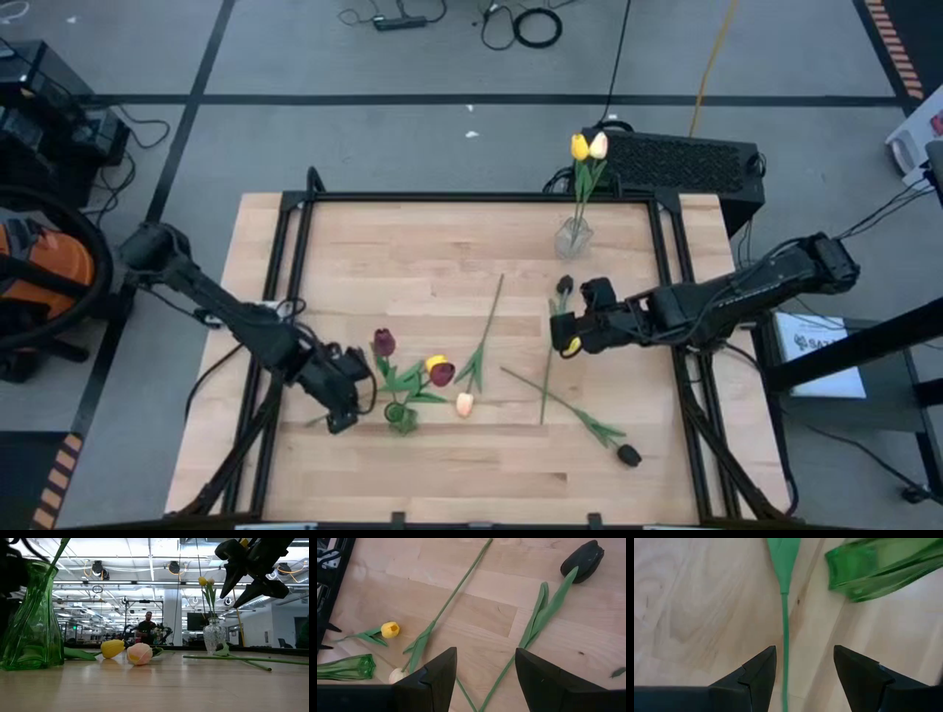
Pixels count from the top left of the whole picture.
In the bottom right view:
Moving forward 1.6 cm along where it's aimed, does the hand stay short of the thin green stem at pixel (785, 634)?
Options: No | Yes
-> Yes
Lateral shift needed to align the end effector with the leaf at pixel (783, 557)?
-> Left by 1.5 cm
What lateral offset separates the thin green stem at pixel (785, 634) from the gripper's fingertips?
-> Left by 1.4 cm
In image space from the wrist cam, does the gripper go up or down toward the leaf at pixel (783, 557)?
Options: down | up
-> up
